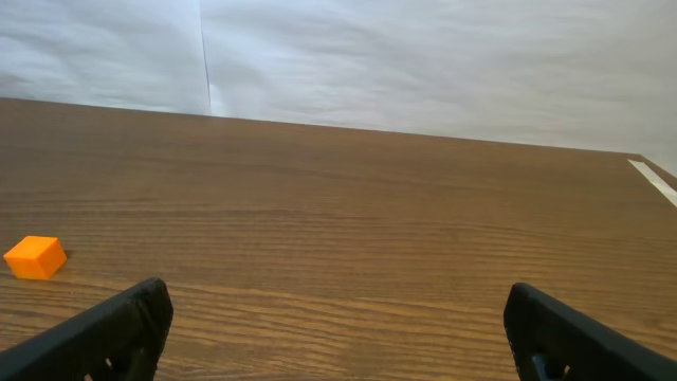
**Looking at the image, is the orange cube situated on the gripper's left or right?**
Left

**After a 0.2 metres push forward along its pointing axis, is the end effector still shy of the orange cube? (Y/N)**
N

